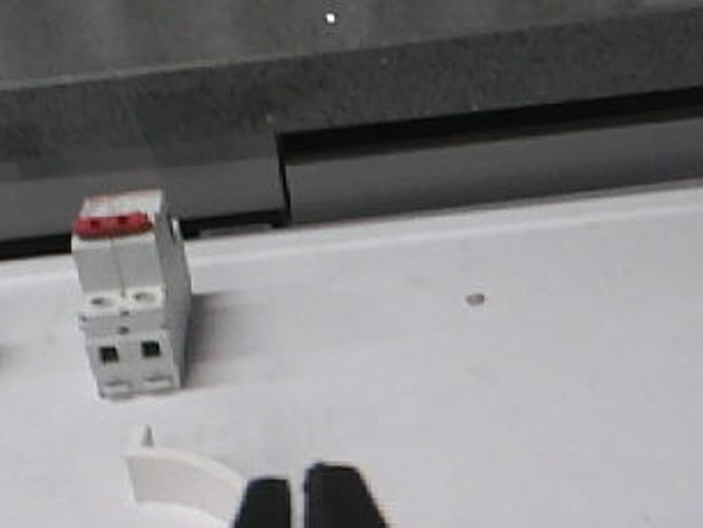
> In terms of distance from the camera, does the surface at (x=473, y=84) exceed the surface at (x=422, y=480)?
yes
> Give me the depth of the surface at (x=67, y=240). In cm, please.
59.8cm
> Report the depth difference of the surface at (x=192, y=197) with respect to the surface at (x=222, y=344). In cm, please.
8.1cm
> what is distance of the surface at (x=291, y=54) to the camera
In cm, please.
53.3cm
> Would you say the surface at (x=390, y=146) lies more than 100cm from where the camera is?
no
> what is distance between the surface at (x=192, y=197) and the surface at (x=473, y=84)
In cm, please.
15.4cm
